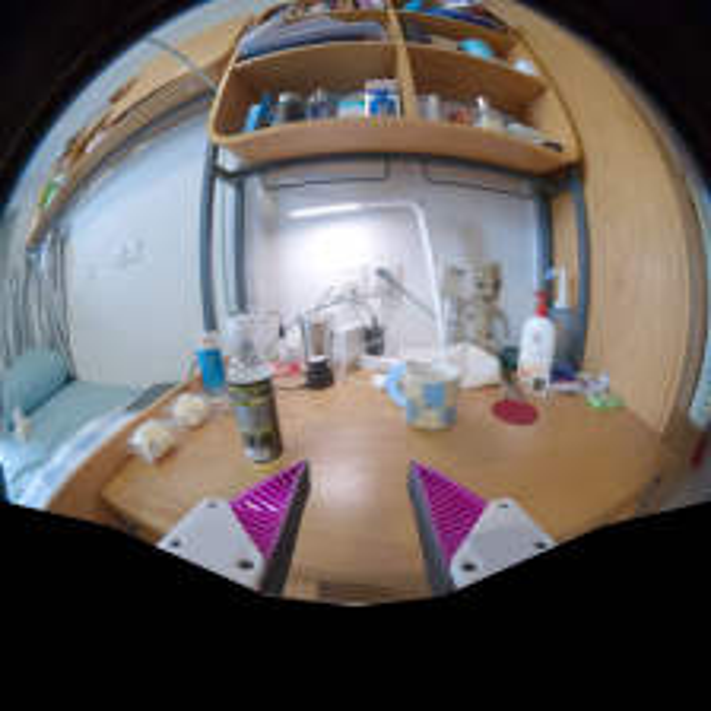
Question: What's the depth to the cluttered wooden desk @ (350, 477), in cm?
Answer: 30.5 centimeters

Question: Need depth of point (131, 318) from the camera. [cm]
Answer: 77.5 centimeters

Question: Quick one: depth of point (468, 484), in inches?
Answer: 10.9 inches

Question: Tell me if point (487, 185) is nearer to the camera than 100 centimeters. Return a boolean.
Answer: true

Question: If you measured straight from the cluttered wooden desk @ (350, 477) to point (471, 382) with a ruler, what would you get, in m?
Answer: 0.337 meters

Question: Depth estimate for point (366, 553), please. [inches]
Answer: 7.8 inches

